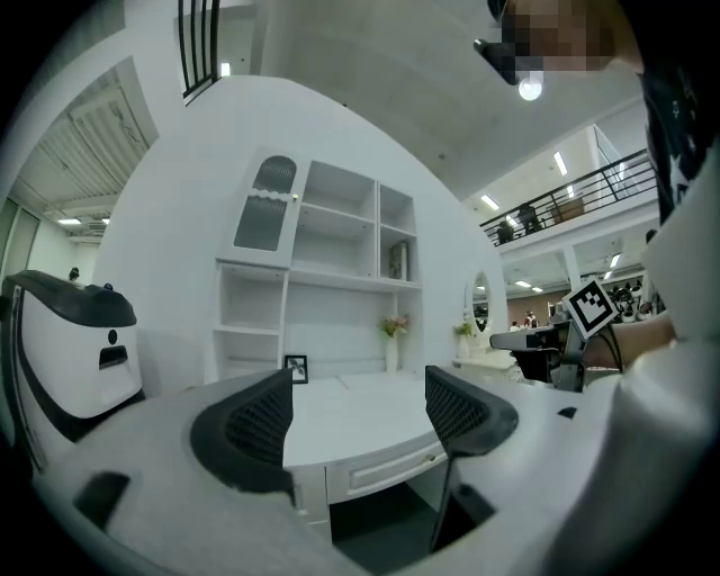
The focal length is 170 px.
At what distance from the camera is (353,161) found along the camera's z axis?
1.216 m

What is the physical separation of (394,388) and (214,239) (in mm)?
1182

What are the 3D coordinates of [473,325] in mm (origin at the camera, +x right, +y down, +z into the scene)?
(1022, 350, 1350)

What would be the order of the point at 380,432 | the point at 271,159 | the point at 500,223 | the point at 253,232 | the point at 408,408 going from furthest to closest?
the point at 500,223, the point at 271,159, the point at 253,232, the point at 408,408, the point at 380,432

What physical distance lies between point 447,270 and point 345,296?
0.970m

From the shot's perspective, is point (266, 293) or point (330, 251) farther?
point (330, 251)

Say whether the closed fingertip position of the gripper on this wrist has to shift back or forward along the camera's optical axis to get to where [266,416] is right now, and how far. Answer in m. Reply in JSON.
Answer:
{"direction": "back", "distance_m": 0.051}

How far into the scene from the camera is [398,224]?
1160 mm

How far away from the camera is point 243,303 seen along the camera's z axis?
29.76 inches

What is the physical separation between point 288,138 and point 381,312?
1490 millimetres

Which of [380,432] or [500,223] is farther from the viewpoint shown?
[500,223]

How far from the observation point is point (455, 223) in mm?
1627

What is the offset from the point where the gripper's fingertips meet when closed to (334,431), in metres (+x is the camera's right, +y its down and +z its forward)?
(-0.080, 0.358, 0.283)

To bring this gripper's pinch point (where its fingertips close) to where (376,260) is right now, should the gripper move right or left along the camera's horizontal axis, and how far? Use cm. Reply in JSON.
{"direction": "right", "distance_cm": 7.3}

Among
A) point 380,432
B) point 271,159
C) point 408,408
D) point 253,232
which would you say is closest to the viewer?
point 380,432

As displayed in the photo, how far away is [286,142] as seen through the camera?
3.278 ft

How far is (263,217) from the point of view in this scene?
63.8 cm

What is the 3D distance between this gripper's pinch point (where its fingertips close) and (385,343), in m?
0.973

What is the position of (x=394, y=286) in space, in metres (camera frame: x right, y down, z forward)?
(0.181, -0.004, 0.884)

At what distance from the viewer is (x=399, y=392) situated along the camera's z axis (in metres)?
0.672

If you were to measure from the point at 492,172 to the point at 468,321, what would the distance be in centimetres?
504.2

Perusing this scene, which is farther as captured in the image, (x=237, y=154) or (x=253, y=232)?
(x=237, y=154)

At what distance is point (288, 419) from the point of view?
7.7 centimetres

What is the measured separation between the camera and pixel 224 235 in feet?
1.831

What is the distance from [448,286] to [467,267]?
0.441 meters

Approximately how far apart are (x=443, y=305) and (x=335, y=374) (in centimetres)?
98.4

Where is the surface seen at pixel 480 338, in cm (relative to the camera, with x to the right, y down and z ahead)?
(110.3, 46.7, 132.3)
